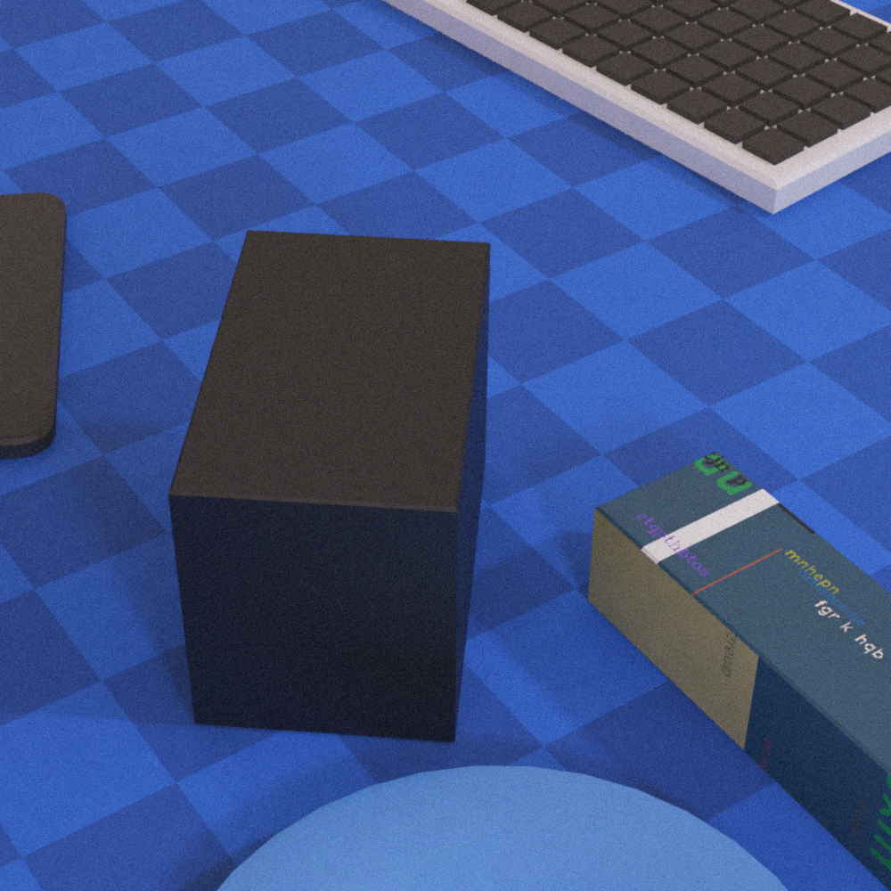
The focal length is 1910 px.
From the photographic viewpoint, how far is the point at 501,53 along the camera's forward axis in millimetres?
769

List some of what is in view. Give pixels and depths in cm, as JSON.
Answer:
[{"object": "box", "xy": [336, 486], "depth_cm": 45.1}]

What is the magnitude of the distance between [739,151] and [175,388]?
0.231 meters

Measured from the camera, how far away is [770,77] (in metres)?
0.735

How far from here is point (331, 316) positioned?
0.503 metres

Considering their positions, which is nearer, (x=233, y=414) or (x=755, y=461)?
(x=233, y=414)

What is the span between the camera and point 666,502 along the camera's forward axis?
0.515 meters

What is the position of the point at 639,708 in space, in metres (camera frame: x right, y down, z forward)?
(0.051, 0.070, 0.507)

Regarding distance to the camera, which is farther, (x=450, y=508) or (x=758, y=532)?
(x=758, y=532)

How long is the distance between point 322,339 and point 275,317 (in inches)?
0.64

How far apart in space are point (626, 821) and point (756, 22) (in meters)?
0.416

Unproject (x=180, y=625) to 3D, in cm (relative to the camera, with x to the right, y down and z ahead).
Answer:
(-7.3, 5.0, 53.0)

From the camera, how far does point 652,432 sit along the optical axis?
1.955ft

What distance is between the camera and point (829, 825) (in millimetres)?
473

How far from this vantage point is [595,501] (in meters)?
0.571

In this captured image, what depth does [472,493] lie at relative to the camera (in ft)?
1.682

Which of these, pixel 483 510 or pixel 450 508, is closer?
pixel 450 508

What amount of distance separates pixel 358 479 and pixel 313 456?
14 mm
